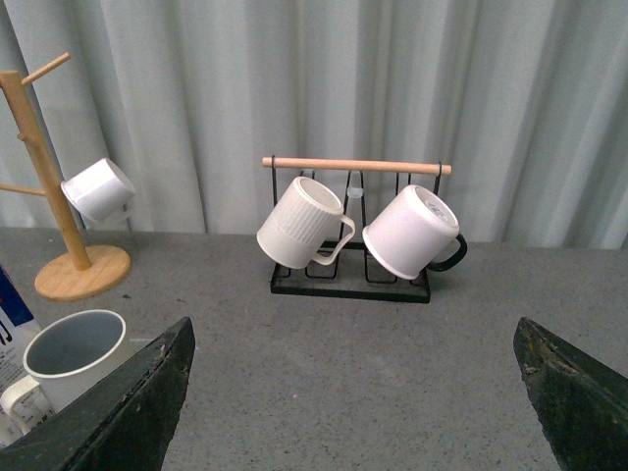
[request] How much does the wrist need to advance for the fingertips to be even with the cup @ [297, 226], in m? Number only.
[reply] 0.347
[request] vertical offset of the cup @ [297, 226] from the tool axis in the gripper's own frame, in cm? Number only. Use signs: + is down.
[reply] 15.5
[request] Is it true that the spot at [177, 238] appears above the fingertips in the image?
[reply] yes
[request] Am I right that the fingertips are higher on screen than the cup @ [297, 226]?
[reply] no
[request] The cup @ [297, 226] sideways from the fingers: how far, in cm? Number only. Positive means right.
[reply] -3.0
